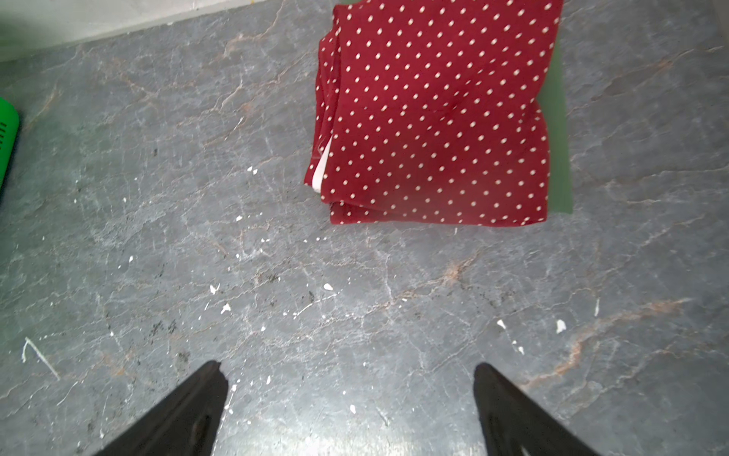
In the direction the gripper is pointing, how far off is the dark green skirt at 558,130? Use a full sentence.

To be level with the dark green skirt at 558,130, the gripper must still advance 19 cm.

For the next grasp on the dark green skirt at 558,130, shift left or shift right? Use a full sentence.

To line up with the dark green skirt at 558,130, the gripper must shift right.

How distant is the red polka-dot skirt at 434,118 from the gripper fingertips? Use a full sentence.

The straight-line distance between the gripper tips and the red polka-dot skirt at 434,118 is 19 cm.

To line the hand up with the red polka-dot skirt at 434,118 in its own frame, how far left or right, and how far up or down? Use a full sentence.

The alignment correction needed for the red polka-dot skirt at 434,118 in the gripper's frame is 7 cm right and 7 cm up.

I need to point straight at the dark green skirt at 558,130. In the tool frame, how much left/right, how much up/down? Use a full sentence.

The in-plane displacement from the gripper axis to the dark green skirt at 558,130 amounts to 20 cm right and 6 cm up.

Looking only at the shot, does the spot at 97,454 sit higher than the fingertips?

No.

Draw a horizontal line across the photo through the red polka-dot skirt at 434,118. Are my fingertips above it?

No.

